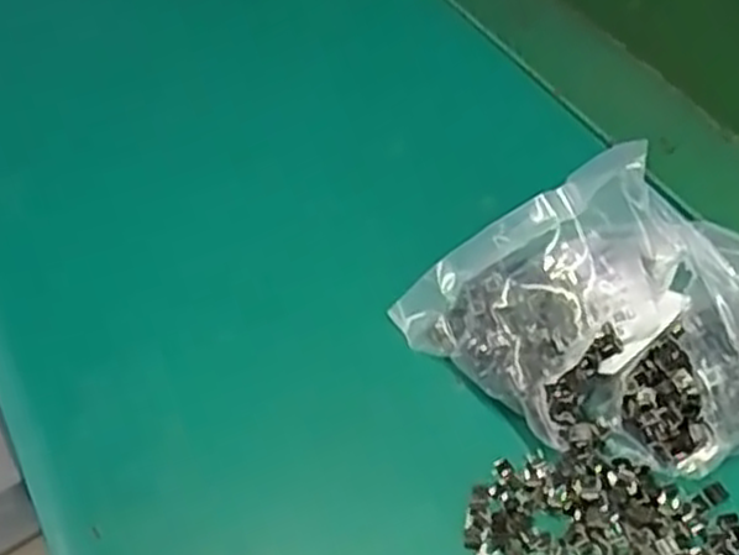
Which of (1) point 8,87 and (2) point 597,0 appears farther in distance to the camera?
(1) point 8,87

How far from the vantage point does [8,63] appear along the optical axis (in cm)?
84.6

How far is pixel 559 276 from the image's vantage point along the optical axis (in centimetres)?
34.8

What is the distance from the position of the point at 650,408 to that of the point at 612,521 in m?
0.04

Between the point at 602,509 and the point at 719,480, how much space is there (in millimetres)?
46

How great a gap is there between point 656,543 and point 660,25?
1.868 feet

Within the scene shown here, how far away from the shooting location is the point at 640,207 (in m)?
0.33

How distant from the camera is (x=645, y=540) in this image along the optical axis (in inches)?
12.43

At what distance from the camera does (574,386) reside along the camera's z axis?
34.6cm

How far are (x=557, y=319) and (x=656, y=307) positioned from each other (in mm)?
37

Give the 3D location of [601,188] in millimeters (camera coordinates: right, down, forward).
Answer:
(84, -33, 330)

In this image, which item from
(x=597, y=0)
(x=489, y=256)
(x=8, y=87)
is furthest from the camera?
(x=8, y=87)

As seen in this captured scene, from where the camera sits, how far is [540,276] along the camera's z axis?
1.150 ft

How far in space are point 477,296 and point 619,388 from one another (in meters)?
0.06

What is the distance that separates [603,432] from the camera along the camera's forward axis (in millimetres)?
339

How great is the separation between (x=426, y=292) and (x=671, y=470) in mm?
115

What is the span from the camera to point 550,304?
13.93 inches

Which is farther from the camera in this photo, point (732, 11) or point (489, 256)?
point (732, 11)

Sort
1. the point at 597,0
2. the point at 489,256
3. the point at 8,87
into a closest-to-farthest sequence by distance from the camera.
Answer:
the point at 489,256 → the point at 597,0 → the point at 8,87

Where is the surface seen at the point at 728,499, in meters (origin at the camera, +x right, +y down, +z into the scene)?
(0.127, 0.079, 0.329)

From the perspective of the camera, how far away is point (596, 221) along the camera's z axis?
0.35m

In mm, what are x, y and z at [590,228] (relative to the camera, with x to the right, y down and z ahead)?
(86, -20, 354)
